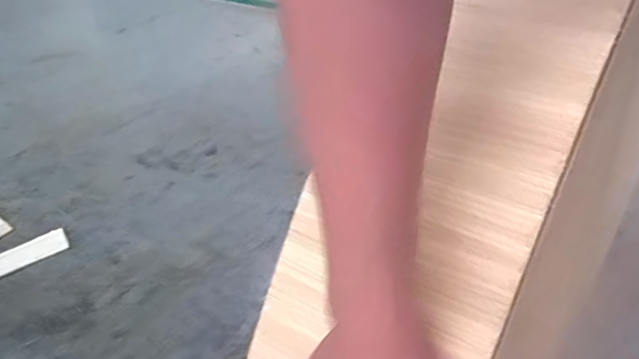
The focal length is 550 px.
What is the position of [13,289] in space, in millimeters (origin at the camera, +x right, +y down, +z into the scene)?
(-462, 166, 818)

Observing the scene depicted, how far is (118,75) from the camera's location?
1428mm

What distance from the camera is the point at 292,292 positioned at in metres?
0.387

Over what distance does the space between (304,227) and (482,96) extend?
14.8 centimetres

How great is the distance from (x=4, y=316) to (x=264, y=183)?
447 millimetres

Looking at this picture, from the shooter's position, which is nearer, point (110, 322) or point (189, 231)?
point (110, 322)

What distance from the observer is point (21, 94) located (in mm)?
1421

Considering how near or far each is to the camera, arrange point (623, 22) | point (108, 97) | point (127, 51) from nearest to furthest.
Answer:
point (623, 22) → point (108, 97) → point (127, 51)

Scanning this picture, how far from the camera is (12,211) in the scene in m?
0.992

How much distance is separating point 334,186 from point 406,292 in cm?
6.5

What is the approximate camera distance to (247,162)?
3.398 ft

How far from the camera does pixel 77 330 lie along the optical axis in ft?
2.412

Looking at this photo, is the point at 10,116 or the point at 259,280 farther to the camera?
the point at 10,116

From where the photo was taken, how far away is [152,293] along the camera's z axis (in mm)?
771

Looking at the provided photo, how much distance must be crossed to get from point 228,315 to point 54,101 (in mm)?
886

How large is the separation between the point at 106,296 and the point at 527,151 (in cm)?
65.1

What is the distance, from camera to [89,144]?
1.141 m

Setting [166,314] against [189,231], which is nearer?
[166,314]

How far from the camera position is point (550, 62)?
1.086ft

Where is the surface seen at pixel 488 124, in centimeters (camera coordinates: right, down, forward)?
(10.2, -3.3, 33.3)

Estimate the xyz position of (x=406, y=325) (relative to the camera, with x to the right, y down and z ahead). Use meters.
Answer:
(0.044, 0.074, 0.279)

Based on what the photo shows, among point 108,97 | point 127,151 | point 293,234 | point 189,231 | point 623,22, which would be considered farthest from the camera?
point 108,97

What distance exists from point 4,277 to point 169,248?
26.3 centimetres
